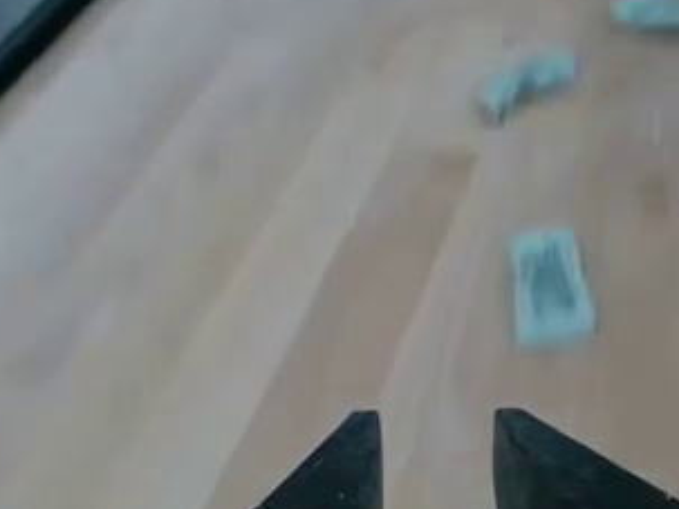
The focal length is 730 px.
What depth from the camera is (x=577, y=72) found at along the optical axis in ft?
1.269

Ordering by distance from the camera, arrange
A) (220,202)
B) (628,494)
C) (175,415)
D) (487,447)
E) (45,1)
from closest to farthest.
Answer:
(628,494) → (487,447) → (175,415) → (220,202) → (45,1)

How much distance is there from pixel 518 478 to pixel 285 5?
0.467 meters

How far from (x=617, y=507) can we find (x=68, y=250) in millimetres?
371

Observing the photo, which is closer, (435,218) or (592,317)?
(592,317)

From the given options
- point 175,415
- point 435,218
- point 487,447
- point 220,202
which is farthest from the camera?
point 220,202

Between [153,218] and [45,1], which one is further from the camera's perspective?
[45,1]

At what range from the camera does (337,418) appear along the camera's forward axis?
28.7 centimetres

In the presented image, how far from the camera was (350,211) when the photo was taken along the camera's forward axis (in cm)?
36.2

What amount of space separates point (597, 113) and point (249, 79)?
0.692 ft

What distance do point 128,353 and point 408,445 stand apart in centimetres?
14.3

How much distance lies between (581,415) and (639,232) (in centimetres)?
9.3

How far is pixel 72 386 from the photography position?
0.333 metres

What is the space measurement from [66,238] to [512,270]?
0.796ft

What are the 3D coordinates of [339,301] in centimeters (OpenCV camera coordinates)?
(0.0, 2.2, 32.7)

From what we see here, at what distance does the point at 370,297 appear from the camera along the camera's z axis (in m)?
0.324

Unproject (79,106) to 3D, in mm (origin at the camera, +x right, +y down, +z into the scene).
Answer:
(-170, -96, 489)

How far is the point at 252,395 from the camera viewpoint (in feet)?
1.000

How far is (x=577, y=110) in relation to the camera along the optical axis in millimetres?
369

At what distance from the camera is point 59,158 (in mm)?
456

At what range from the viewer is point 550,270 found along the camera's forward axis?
0.304 m

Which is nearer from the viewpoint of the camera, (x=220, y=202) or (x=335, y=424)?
(x=335, y=424)

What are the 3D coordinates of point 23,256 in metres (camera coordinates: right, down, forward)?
(-0.173, 0.002, 0.403)
